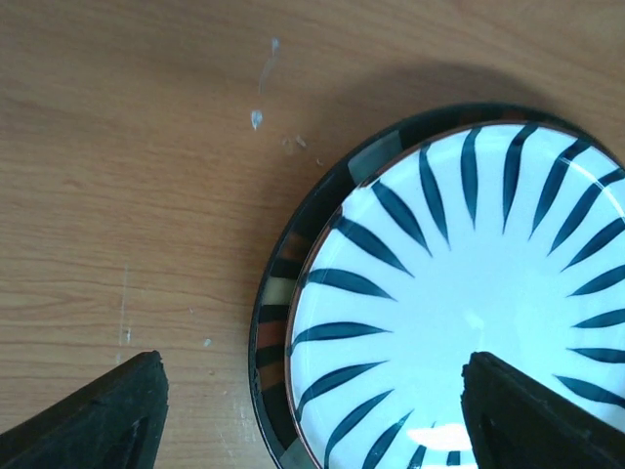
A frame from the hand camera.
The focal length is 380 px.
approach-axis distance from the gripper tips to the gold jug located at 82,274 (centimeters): gold jug not visible
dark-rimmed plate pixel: 274,293
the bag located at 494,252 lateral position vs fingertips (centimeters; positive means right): not in view
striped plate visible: yes
